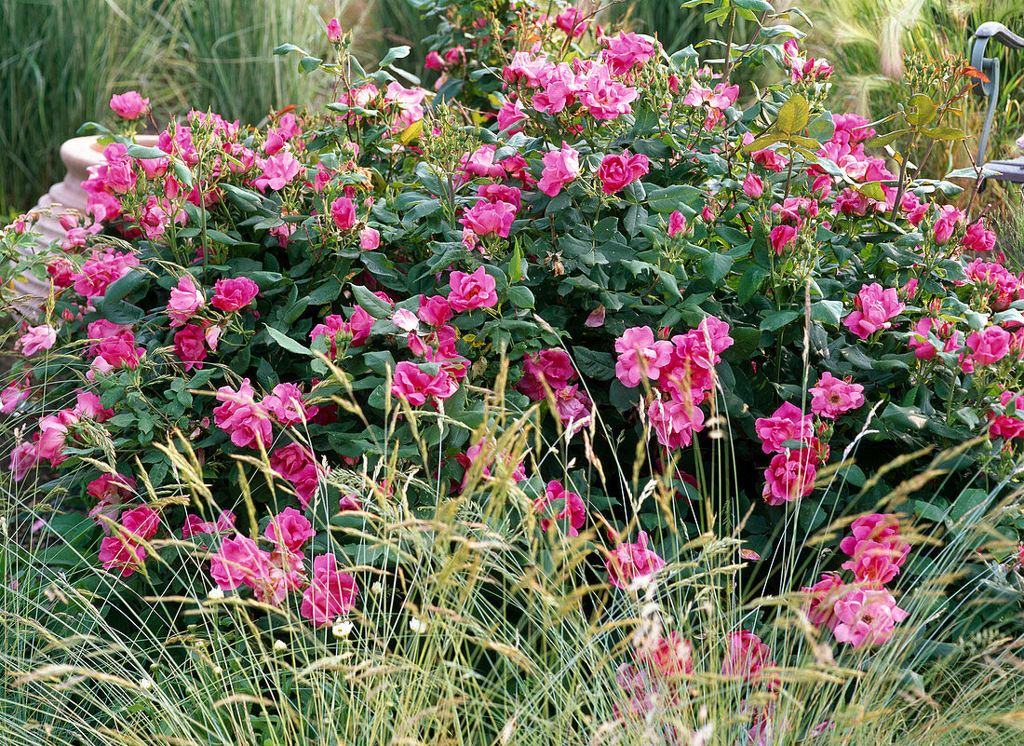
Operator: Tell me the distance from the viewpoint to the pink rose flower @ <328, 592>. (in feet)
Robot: 4.7 ft
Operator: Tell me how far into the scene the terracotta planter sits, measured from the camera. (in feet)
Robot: 8.9 ft
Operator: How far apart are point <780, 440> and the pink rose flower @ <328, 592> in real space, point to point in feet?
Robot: 1.7 ft
